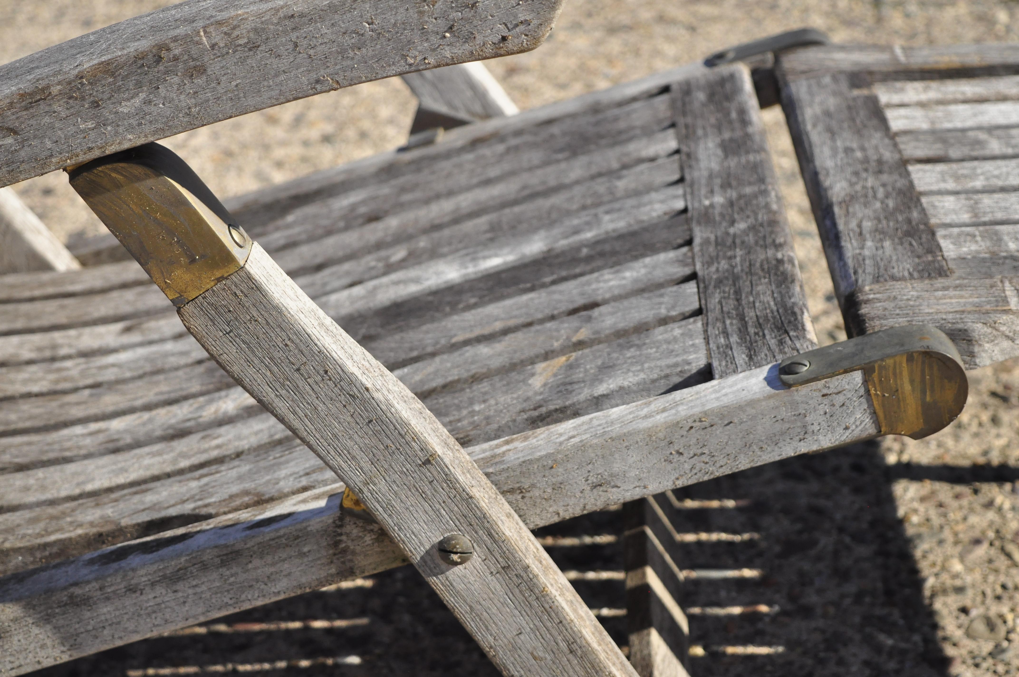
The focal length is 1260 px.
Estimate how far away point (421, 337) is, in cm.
69.2
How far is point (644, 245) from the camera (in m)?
0.709
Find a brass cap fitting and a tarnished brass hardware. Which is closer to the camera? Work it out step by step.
Brass cap fitting: at (164, 219), depth ≈ 47.0 cm
Tarnished brass hardware: at (895, 375), depth ≈ 53.2 cm
Depths: 47.0 < 53.2
Closer to the camera: brass cap fitting
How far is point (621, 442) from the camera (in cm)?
54.6
